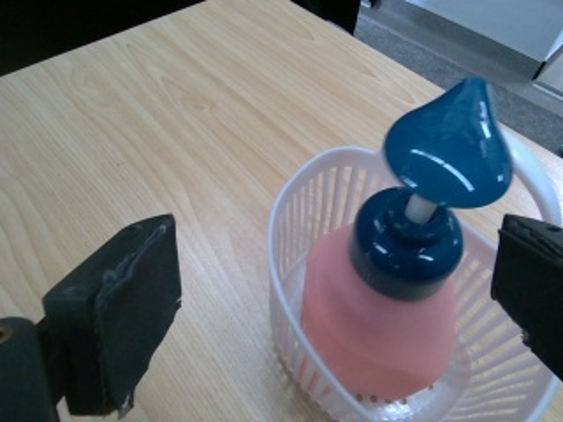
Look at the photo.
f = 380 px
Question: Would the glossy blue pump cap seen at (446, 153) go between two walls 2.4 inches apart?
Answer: Yes

